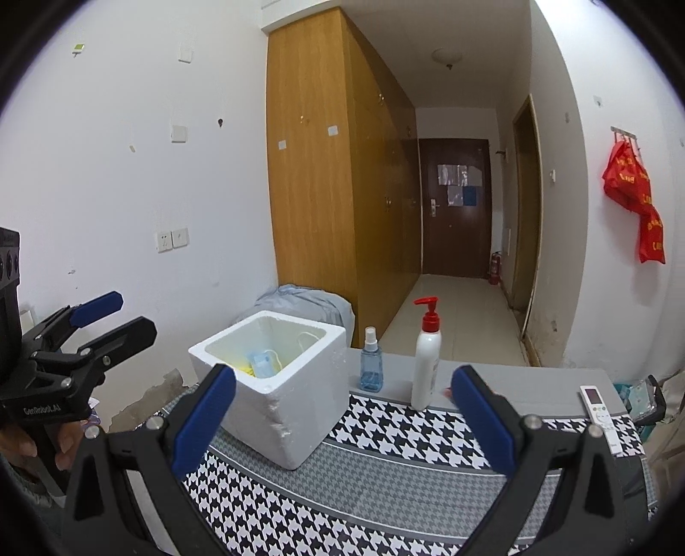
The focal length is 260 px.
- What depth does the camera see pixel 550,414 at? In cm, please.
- It's roughly 32.3 centimeters from the lens.
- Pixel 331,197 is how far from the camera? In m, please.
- Around 1.441 meters.
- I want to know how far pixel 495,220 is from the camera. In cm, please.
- 315.9 centimeters from the camera.
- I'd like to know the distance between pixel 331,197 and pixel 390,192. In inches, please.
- I get 33.4 inches.
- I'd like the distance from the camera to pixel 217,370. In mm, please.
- Somewhere near 98 millimeters.
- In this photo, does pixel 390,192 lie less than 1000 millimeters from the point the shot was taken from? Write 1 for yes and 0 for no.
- 0
